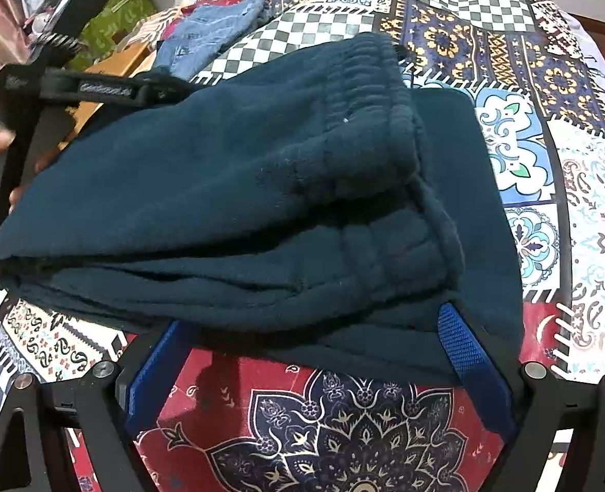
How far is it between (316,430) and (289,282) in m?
0.062

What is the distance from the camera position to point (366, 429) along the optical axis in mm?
113

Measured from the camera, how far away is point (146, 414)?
0.069 meters

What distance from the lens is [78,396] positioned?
0.058m

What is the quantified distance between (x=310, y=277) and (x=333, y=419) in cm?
6.0

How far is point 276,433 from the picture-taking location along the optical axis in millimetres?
110

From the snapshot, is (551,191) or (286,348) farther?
(551,191)

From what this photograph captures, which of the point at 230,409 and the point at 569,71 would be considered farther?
the point at 569,71

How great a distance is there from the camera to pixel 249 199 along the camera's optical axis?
0.108 meters

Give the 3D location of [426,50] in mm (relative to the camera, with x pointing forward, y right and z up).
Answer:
(259, 124, 194)

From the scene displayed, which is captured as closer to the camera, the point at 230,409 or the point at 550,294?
the point at 230,409

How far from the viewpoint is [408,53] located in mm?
260

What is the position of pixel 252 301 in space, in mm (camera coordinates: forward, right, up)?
(111, -18, -20)

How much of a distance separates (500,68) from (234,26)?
38.4cm

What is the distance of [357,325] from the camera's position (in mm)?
120

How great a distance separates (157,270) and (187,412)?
6.0 cm

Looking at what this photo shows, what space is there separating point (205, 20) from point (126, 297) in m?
0.540

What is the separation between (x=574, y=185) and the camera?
0.556 ft

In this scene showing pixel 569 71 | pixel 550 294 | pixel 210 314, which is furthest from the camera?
pixel 569 71

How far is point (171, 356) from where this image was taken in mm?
91

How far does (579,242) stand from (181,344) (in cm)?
23.7

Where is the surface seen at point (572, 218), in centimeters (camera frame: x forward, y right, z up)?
(16.4, 19.0, 1.5)

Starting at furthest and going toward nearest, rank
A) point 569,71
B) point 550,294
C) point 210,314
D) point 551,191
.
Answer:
1. point 569,71
2. point 551,191
3. point 550,294
4. point 210,314
